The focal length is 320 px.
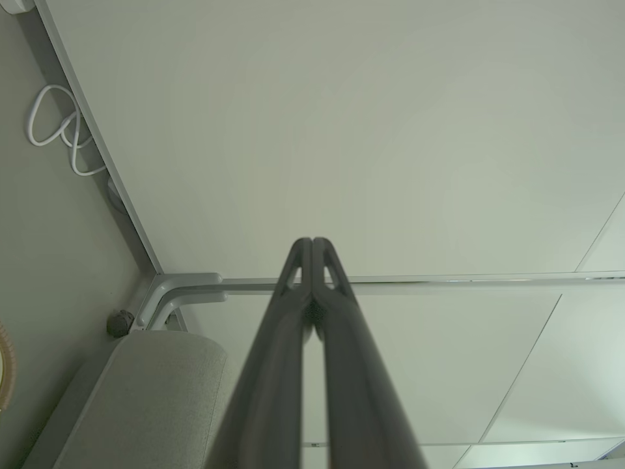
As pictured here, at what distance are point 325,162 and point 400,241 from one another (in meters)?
0.299

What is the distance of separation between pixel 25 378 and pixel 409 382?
1170 millimetres

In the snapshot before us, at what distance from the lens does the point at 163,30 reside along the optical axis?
0.540 metres

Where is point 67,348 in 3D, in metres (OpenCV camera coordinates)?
(-0.514, 0.241, 0.669)

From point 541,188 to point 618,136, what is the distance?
177 millimetres

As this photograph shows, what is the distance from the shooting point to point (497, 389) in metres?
1.267

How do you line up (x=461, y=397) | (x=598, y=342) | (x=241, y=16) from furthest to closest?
(x=461, y=397), (x=598, y=342), (x=241, y=16)

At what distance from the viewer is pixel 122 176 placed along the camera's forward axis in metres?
0.727

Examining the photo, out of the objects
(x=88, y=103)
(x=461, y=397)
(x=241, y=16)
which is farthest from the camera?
(x=461, y=397)

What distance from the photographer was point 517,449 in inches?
62.28

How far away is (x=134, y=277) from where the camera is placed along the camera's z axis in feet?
3.029

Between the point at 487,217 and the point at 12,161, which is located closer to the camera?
the point at 12,161

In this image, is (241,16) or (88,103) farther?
(88,103)

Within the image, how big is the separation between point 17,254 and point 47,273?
7.8 cm

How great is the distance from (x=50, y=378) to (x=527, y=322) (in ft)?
4.152

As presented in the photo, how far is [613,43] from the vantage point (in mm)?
517

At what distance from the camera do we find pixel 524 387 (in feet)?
3.953

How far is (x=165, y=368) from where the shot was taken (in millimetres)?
615

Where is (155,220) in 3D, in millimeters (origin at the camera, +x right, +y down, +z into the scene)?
(-393, -36, 807)

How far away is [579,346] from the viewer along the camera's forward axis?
1029 mm

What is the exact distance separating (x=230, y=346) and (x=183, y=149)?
0.756m

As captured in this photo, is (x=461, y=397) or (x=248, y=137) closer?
(x=248, y=137)

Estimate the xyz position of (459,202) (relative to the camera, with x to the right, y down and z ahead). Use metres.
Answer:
(0.349, -0.076, 0.738)
